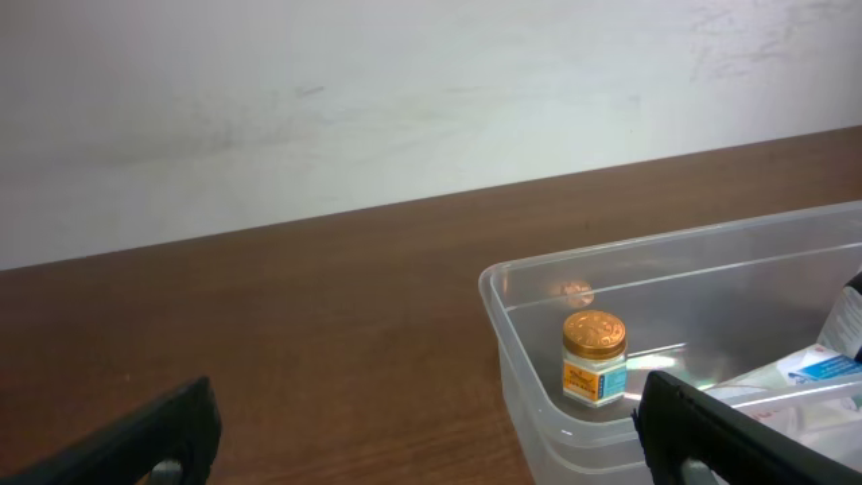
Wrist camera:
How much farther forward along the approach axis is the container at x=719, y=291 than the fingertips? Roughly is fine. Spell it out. twenty centimetres
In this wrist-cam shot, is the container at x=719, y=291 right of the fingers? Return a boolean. true
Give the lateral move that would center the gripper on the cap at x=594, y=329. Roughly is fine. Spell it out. right eleven centimetres
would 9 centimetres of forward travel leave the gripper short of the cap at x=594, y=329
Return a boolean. true
